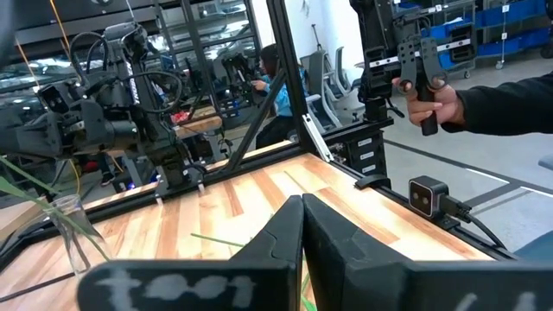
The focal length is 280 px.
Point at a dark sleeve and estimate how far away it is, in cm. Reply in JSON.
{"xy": [510, 108], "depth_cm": 45.4}
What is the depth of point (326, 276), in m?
0.07
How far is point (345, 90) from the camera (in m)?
3.95
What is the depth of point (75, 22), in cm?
377.8
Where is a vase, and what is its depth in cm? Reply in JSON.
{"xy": [85, 243], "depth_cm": 43.5}
